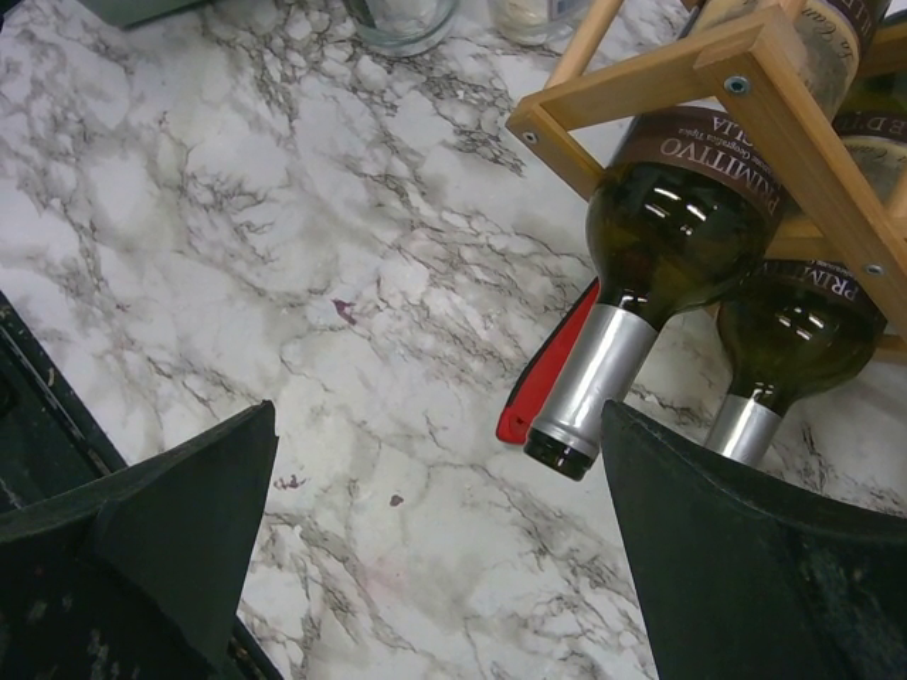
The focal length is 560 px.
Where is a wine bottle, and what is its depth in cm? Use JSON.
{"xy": [688, 204], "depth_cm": 20.6}
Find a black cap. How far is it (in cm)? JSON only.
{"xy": [569, 461], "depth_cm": 21.4}
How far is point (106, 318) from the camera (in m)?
0.471
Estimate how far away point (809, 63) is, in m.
0.207
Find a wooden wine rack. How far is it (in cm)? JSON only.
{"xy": [848, 227], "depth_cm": 19.7}
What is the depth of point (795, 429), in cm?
34.8
